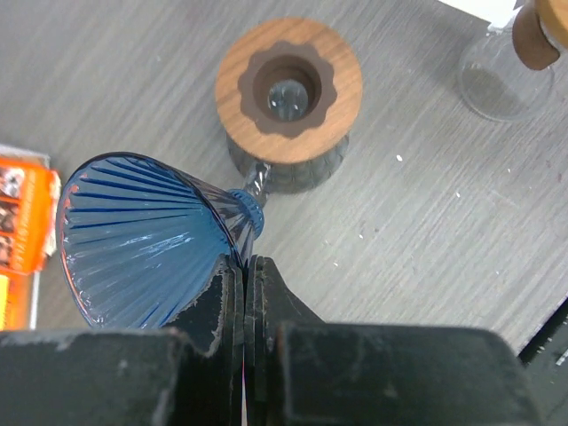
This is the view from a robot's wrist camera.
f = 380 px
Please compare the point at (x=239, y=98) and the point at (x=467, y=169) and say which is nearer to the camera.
The point at (x=239, y=98)
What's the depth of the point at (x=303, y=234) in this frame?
36.6cm
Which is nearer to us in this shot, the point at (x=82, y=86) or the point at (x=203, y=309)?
The point at (x=203, y=309)
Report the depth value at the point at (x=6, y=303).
32.4cm
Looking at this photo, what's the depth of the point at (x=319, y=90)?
26.3cm
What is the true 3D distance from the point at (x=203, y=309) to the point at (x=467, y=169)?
33.9cm
